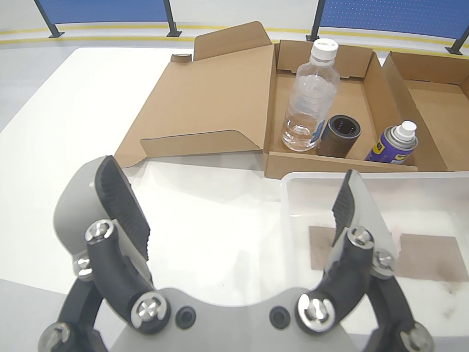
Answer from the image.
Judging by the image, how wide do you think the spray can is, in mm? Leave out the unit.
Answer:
44
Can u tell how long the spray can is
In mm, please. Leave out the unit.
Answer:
63
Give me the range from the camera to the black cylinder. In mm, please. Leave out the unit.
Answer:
331
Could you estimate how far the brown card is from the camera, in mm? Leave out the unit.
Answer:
290
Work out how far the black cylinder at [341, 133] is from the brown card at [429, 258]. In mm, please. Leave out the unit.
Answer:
208
